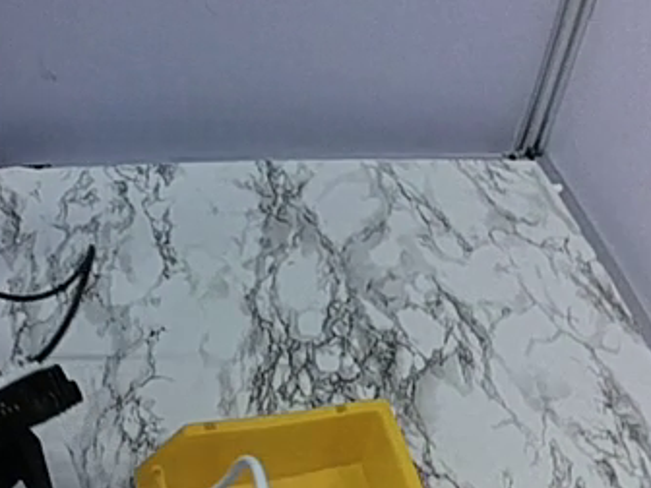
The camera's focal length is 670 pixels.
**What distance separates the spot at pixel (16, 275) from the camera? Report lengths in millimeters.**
591 millimeters

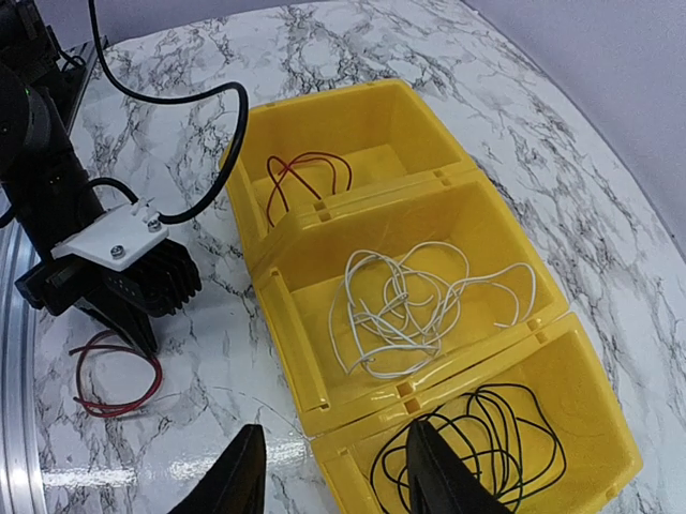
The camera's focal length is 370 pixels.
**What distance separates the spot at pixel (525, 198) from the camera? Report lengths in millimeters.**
343 millimeters

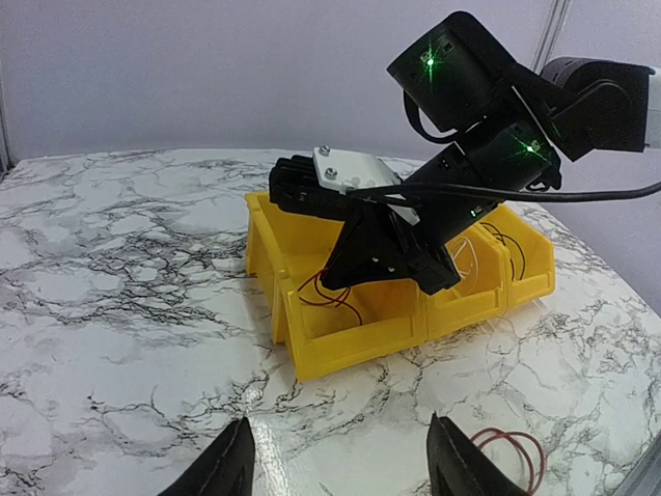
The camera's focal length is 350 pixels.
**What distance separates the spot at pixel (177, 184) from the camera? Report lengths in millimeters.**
478 millimeters

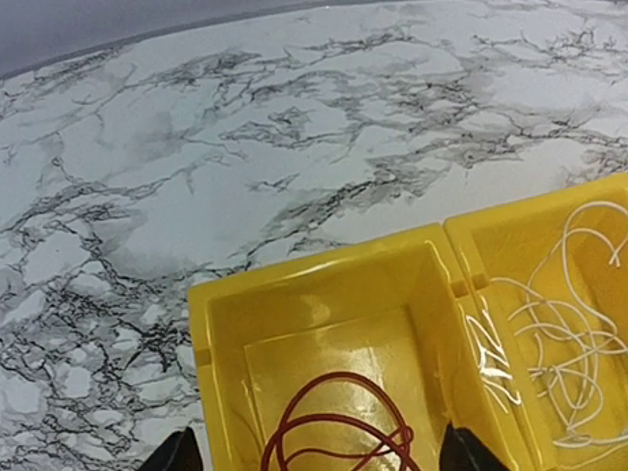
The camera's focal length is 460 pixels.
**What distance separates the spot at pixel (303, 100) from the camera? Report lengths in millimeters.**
358 millimeters

